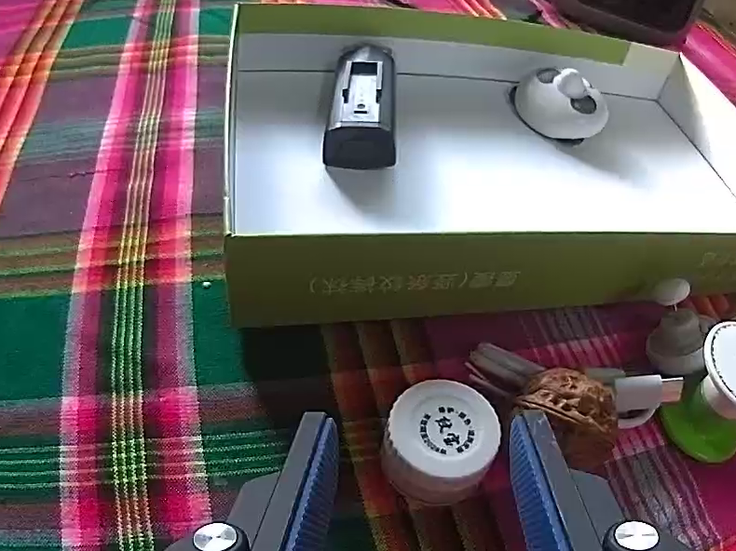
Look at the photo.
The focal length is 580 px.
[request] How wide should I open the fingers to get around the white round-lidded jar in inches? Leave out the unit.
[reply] 1.0
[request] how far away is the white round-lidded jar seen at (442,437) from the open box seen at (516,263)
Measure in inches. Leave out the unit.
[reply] 2.2
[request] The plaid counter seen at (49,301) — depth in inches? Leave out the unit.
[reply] 5.8
